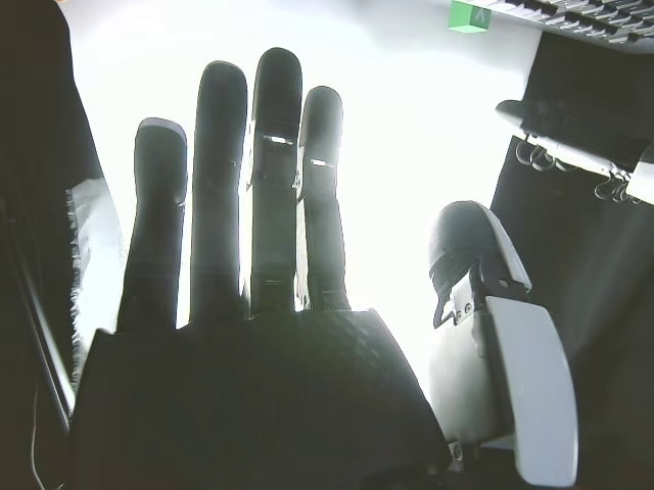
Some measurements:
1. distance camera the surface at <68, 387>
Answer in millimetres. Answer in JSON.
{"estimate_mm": 407}
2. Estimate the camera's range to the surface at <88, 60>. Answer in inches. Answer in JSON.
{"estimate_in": 10.8}
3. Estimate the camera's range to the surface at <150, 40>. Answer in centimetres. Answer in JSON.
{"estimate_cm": 28.1}
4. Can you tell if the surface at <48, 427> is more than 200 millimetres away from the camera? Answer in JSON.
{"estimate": true}
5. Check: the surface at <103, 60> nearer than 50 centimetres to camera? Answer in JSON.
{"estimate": true}
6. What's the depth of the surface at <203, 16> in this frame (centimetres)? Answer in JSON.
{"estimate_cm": 28.6}
